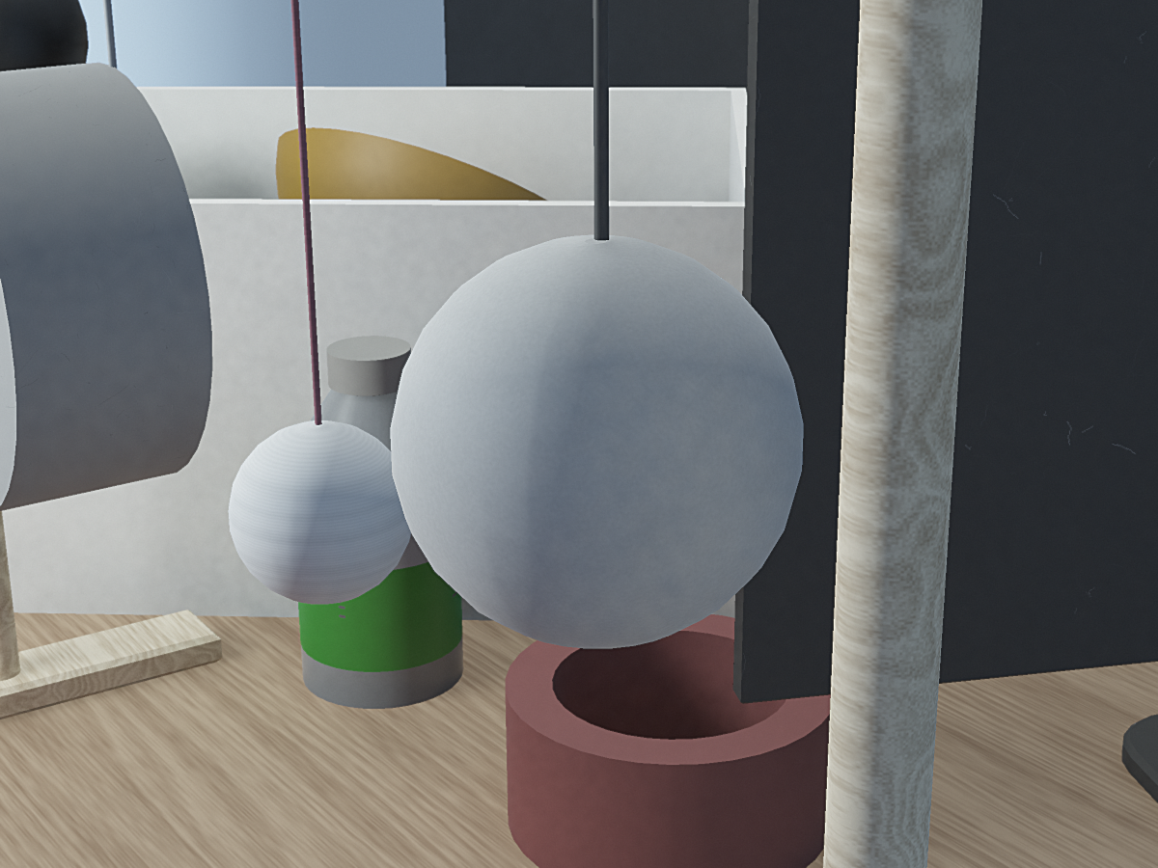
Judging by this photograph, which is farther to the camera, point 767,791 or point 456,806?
point 456,806

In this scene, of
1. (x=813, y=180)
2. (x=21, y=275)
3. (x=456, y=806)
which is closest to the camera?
(x=21, y=275)

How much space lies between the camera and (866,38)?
22.9 cm

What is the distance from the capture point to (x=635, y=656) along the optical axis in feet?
2.129

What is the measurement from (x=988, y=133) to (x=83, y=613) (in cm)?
44.4

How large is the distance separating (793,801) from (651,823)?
46mm

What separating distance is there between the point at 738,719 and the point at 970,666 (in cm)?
12.3

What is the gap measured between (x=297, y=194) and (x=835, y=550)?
0.383 metres

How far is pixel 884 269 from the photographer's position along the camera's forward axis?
0.772ft

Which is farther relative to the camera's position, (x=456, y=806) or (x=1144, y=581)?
(x=456, y=806)

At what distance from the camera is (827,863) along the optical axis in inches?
10.59

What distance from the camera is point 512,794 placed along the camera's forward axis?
0.607m

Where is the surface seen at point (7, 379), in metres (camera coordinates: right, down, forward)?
(-0.130, -0.012, 0.436)

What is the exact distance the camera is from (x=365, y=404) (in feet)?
2.210

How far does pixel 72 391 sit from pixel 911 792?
0.819 ft

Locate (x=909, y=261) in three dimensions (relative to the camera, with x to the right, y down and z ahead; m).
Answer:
(0.040, -0.021, 0.234)

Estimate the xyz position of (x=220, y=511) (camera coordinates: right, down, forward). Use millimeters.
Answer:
(-142, 31, 757)

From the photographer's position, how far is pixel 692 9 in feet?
4.713

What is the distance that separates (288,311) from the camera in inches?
28.63

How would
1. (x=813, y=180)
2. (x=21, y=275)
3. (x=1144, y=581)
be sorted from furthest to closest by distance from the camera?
(x=1144, y=581) → (x=813, y=180) → (x=21, y=275)

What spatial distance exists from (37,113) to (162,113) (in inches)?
20.77

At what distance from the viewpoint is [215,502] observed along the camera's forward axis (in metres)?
0.756

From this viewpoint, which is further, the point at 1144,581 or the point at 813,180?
the point at 1144,581
